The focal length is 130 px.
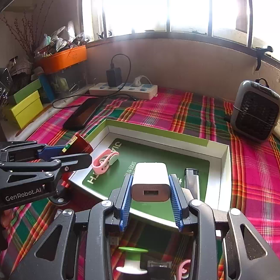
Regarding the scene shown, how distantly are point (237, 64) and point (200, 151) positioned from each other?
343 mm

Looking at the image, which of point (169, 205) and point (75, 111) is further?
point (75, 111)

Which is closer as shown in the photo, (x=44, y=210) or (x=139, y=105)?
(x=44, y=210)

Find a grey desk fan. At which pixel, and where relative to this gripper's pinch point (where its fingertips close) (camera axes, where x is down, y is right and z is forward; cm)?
(256, 112), offset (-10.4, 23.8, 7.2)

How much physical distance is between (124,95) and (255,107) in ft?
1.247

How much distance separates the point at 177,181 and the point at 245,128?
25.5cm

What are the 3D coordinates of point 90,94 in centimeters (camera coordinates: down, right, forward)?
(-18.1, -19.6, 47.8)

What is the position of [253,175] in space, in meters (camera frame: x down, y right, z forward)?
(0.064, 0.211, 0.174)

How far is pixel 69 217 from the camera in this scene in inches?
2.46

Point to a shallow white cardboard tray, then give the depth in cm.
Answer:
(223, 172), 17.5 cm

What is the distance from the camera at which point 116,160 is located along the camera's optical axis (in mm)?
228

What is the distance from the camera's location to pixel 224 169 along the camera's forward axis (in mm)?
178

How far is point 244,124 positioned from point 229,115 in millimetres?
104

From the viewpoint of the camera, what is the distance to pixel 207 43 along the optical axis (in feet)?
0.980

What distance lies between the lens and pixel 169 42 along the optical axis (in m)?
0.355

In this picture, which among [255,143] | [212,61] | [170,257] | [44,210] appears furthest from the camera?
[212,61]

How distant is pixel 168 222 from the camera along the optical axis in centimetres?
14.4

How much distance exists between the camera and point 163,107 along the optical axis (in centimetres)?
35.8

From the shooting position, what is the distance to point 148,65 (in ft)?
1.457
